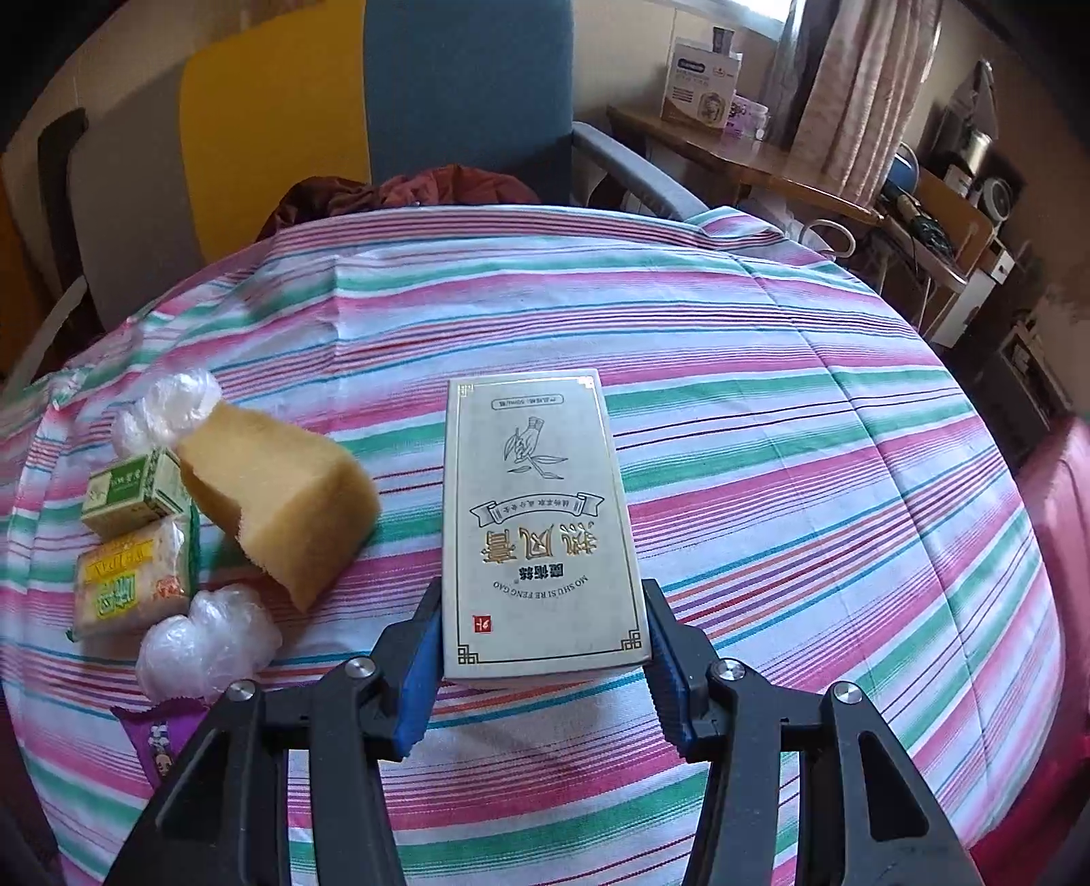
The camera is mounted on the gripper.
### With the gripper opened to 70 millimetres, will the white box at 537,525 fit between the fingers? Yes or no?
Yes.

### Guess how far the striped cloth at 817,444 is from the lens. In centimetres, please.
It's about 21.4 centimetres away.

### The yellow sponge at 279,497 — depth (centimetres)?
12.2 centimetres, roughly.

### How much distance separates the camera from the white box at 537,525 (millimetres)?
It's roughly 116 millimetres from the lens.

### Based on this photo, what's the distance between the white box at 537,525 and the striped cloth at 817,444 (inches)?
About 7.8 inches.

